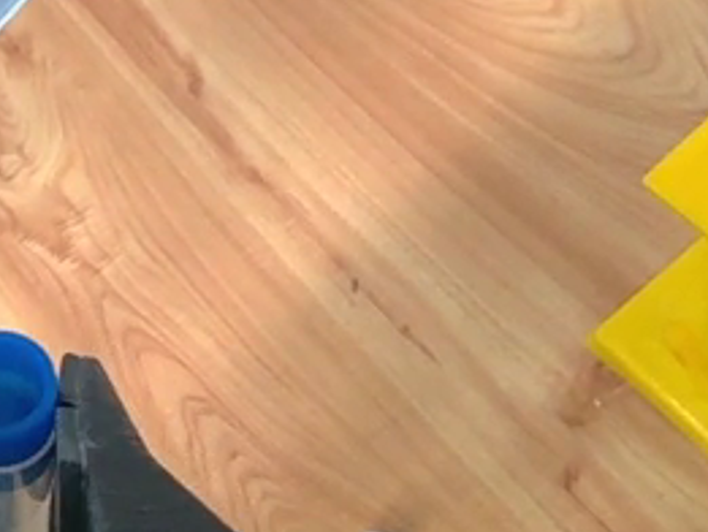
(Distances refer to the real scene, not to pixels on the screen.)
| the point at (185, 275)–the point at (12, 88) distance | 14.7 cm |
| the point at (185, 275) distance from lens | 48.7 cm |
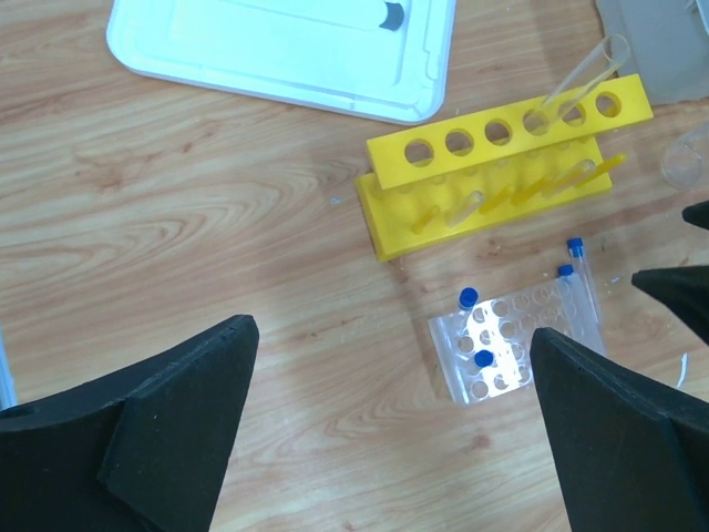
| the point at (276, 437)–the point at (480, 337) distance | 18.8 cm |
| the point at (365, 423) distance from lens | 40.4 cm |
